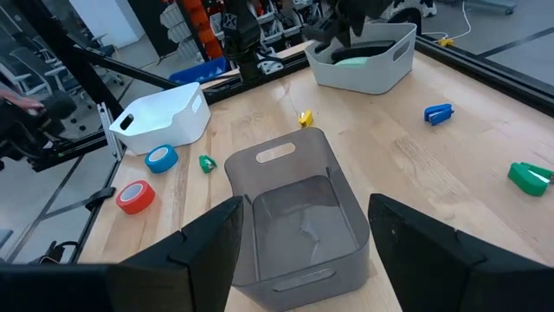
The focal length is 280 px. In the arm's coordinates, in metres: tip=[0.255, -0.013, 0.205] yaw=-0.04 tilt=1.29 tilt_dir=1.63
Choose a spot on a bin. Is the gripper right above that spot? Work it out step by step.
Bin: pixel (305, 258)
Where the gripper would land: below the image
Offset right in the image ≈ -0.048 m
Offset up in the image ≈ 0.111 m
Image right, in the arm's axes = (cos(yaw), sin(yaw)) = (cos(-0.04), sin(-0.04)) = (0.999, -0.040)
Image up, in the arm's axes = (-sin(yaw), cos(yaw)) = (0.040, 0.999)
Move = offset right × image right + offset up × image up = -0.048 × (0.999, -0.040) + 0.111 × (0.040, 0.999) = (-0.044, 0.113) m
Goal = tip + move = (0.255, -0.013) + (-0.044, 0.113) = (0.211, 0.100) m
Length of the move = √((-0.044)² + 0.113²) = 0.121 m
Lined up (within 0.02 m)? 0.121 ≥ 0.02, so no
